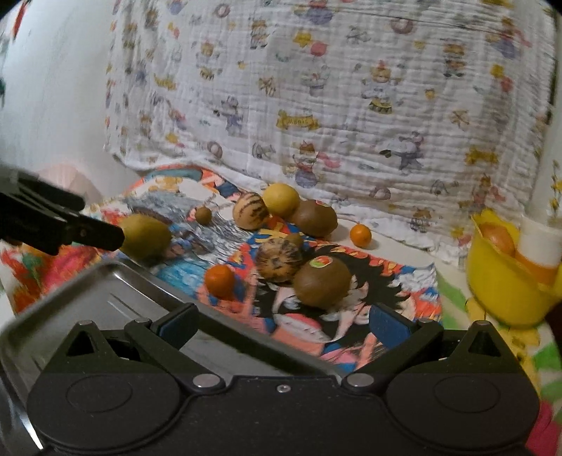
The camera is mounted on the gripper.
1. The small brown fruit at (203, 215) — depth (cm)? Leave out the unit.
37.2
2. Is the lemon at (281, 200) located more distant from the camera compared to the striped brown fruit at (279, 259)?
Yes.
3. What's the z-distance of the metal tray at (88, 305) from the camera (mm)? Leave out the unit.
216
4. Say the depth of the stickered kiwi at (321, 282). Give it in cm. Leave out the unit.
26.0
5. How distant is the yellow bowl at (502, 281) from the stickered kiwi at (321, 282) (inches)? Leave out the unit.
9.5
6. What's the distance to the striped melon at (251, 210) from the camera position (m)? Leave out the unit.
0.358
